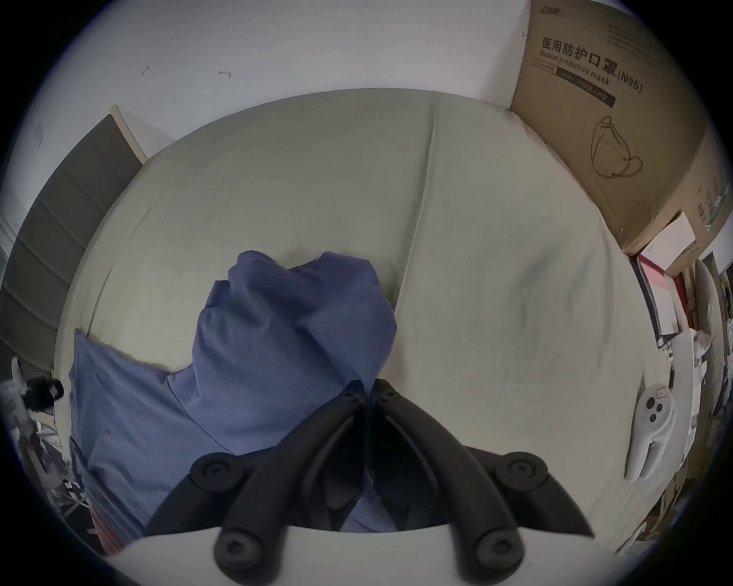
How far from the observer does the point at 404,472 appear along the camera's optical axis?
6.1cm

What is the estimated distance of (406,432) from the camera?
0.213 feet

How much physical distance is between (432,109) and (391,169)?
29.6 centimetres

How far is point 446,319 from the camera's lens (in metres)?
0.151

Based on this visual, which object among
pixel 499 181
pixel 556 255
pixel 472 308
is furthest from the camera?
pixel 499 181

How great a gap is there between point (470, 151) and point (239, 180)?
340 millimetres

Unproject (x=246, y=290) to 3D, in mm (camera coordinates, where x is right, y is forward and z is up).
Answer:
(-86, 140, 2)

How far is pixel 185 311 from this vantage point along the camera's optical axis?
0.536 feet

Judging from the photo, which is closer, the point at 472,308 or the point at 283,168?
the point at 472,308

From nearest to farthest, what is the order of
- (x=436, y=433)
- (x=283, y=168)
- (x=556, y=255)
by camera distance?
1. (x=436, y=433)
2. (x=556, y=255)
3. (x=283, y=168)

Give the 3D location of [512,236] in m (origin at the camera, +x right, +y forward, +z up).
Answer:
(0.148, 0.183, 0.058)

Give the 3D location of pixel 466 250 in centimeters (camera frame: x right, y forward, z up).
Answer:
(8.8, 17.6, 3.8)

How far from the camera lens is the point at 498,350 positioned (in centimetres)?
13.9

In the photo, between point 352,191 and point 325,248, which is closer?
point 325,248

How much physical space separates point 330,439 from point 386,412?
25 mm

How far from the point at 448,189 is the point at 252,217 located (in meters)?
0.219

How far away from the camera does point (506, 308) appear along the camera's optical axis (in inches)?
6.00

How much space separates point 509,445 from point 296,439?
14.8 centimetres

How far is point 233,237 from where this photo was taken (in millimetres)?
197

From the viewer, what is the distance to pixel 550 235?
0.185 m

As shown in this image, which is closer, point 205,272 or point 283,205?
point 205,272

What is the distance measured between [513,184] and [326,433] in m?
0.328

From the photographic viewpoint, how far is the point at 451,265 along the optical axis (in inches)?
6.70
